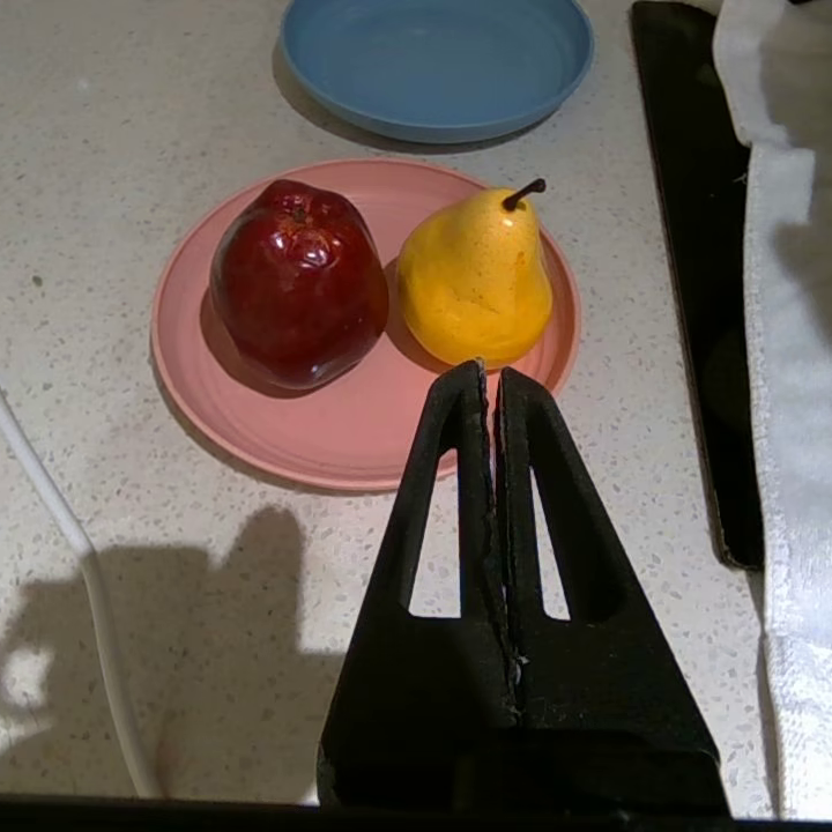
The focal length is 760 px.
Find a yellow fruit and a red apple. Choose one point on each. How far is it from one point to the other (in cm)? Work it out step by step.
Yellow fruit: at (469, 267), depth ≈ 30.6 cm
Red apple: at (299, 296), depth ≈ 28.9 cm
Difference across the image ≈ 6.8 cm
Depth difference = 30.6 - 28.9 = 1.7 cm
Distance = √(difference across the image² + depth difference²) = √(6.8² + 1.7²) = 7.0 cm
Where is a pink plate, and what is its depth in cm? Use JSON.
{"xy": [326, 437], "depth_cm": 33.5}
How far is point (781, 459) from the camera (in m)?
0.338
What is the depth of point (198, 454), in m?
0.335
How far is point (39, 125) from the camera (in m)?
0.449
